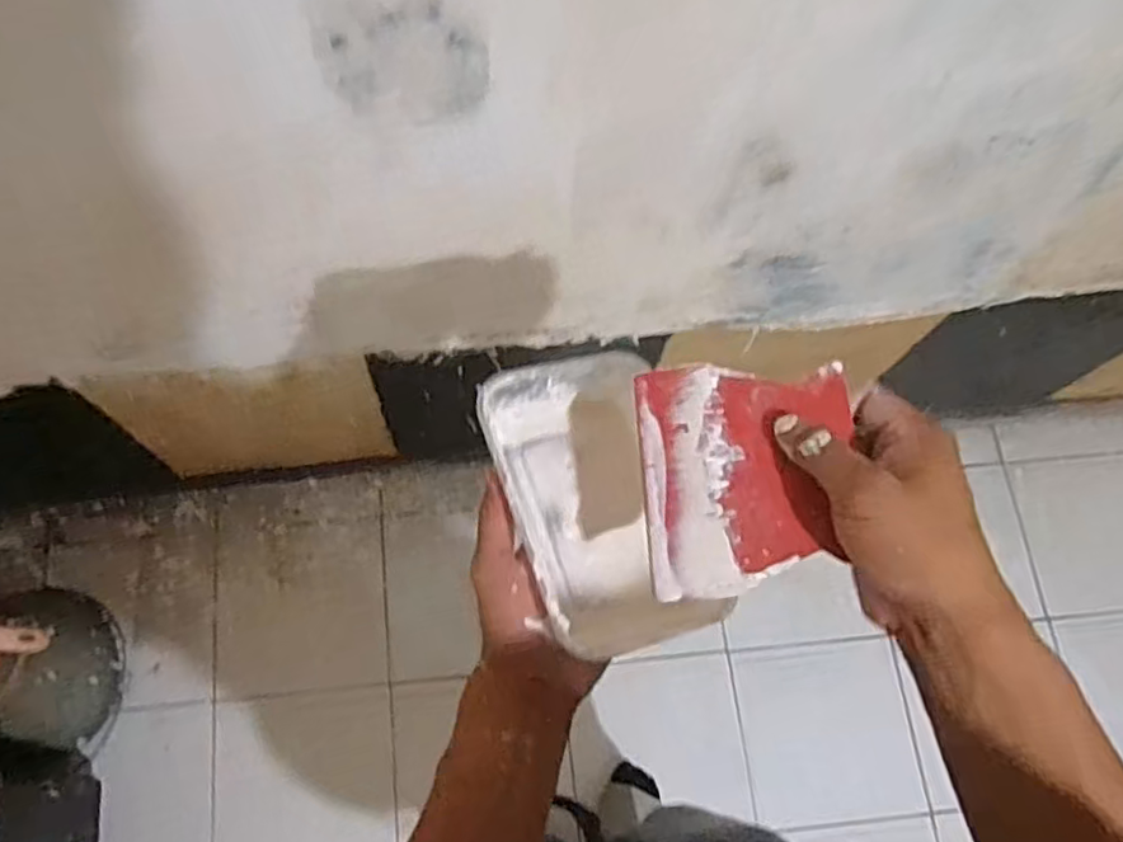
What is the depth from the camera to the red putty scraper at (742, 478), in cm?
41.8
